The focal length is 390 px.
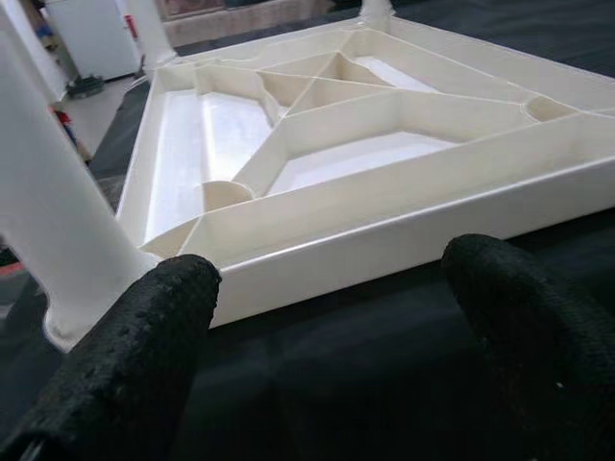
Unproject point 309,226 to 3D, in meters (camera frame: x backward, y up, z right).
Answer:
(-0.201, 0.002, -0.001)

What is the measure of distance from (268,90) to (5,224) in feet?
1.017

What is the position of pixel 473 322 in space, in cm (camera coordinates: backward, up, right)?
(-8.9, -2.1, 3.7)

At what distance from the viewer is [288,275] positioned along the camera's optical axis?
6.43 inches

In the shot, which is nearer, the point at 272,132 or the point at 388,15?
the point at 272,132

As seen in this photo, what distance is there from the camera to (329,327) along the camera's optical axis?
0.182 metres

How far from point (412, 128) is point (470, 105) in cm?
4.6

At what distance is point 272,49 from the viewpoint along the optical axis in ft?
1.683

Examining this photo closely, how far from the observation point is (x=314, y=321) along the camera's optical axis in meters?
0.186

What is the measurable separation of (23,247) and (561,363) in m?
0.142

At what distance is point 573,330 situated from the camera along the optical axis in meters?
0.061

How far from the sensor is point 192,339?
0.267ft

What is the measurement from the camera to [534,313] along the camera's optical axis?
0.068 metres

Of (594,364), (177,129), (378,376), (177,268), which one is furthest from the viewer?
(177,129)

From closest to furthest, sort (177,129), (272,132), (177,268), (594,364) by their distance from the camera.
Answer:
1. (594,364)
2. (177,268)
3. (272,132)
4. (177,129)

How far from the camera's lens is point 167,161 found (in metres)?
0.323

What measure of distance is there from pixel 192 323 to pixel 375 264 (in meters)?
0.108

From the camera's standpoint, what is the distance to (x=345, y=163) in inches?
11.02

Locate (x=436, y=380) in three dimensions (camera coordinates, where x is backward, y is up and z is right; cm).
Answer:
(-16.3, -6.3, 5.2)

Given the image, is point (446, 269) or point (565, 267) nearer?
point (446, 269)

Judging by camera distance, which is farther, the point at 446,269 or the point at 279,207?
the point at 279,207

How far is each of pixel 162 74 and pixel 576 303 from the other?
52.5 cm

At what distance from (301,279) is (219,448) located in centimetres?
7.4
